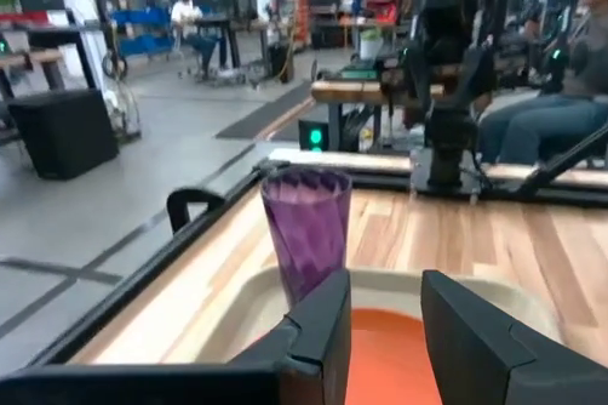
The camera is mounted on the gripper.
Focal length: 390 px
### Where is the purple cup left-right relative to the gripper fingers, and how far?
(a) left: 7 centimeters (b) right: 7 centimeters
(a)

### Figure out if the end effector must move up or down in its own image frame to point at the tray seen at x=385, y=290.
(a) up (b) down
(b)

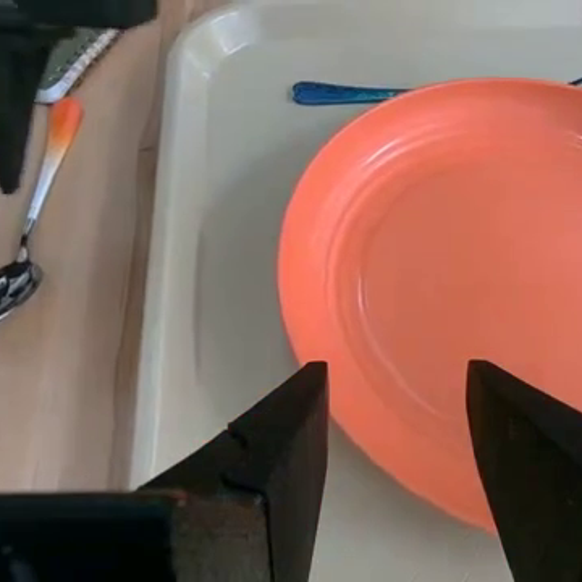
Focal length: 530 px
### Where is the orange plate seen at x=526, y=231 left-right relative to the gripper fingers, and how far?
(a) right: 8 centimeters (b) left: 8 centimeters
(a)

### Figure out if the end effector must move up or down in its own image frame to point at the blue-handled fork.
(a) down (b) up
(b)

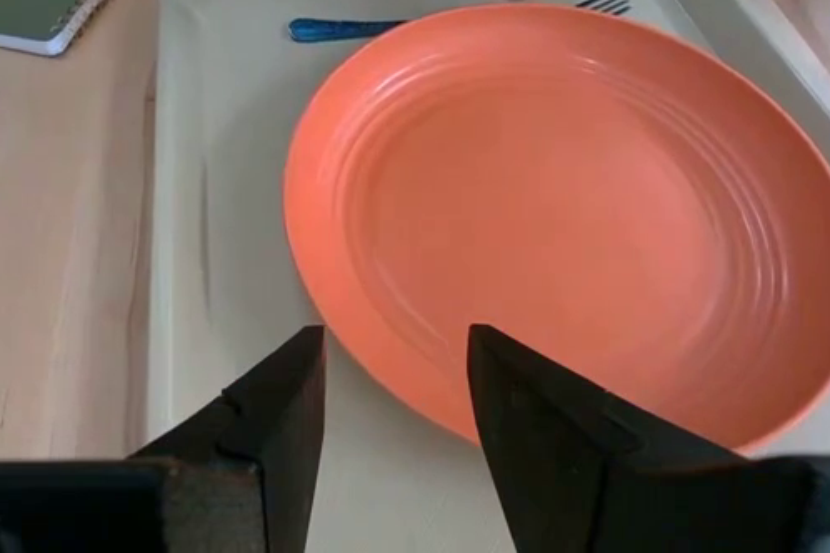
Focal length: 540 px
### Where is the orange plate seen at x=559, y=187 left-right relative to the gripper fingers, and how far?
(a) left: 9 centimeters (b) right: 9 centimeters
(b)

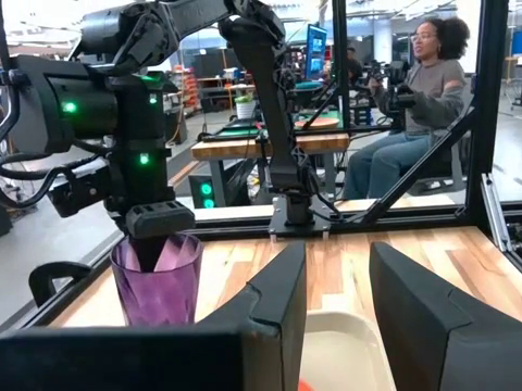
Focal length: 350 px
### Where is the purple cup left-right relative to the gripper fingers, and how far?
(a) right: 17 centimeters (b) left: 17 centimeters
(b)

